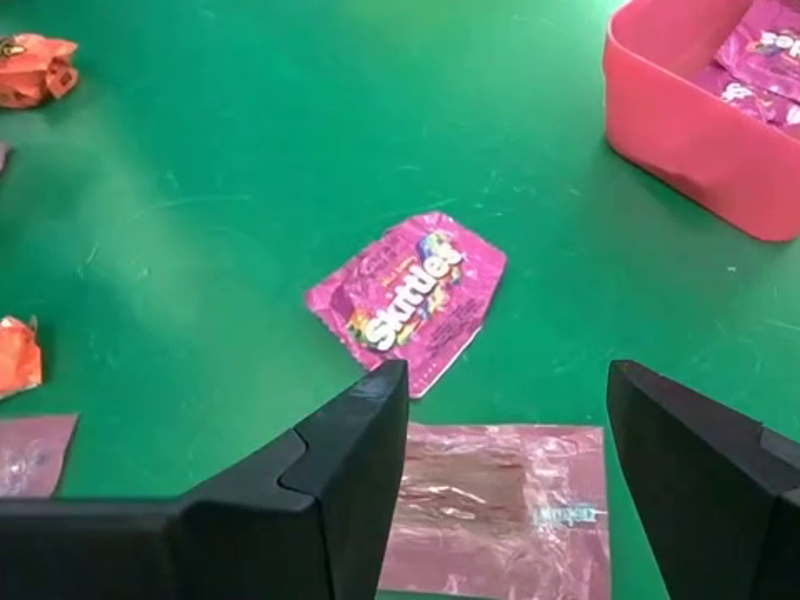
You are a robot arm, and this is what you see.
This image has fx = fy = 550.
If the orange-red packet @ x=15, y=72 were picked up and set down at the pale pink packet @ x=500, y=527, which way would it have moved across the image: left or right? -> right
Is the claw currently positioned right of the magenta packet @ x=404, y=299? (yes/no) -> yes
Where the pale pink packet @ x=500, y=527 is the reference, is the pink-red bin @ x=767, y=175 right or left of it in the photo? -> right
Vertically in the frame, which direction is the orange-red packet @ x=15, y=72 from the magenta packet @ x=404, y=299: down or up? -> up
